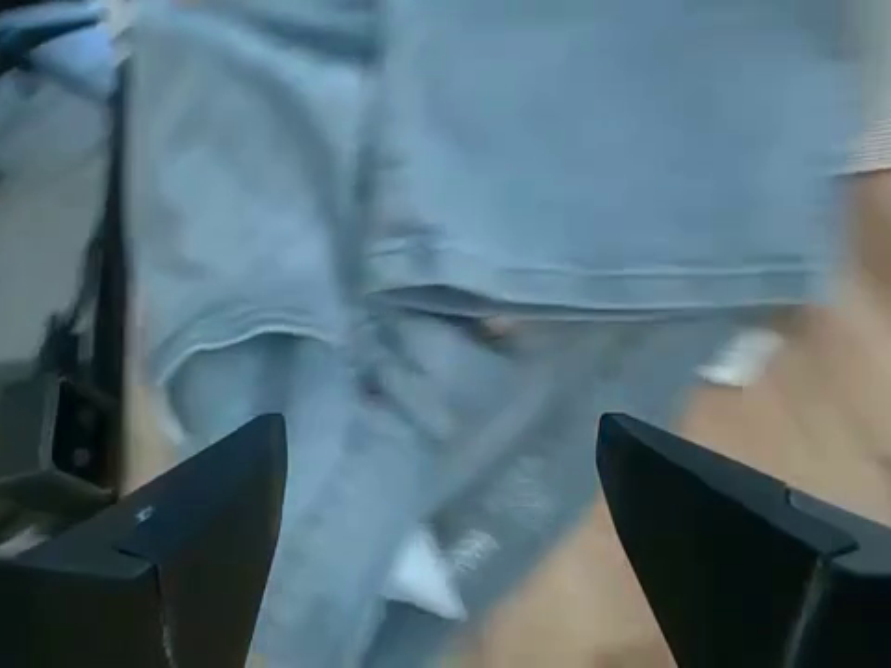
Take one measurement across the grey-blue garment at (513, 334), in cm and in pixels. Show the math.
Actual size ≈ 25.0 cm
Opposite edges: (145, 334), (730, 334)
Apparent size = 730 - 145 = 585 px
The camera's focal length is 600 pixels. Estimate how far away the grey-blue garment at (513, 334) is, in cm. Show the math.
Depth = focal length * actual size / apparent size = 600 * 25.0 / 585 = 25.6 cm
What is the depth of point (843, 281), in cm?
28.8
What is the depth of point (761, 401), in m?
0.26
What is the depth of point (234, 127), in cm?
24.1
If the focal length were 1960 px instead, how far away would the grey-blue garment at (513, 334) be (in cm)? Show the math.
Depth = focal length * actual size / apparent size = 1960 * 25.0 / 585 = 83.8 cm
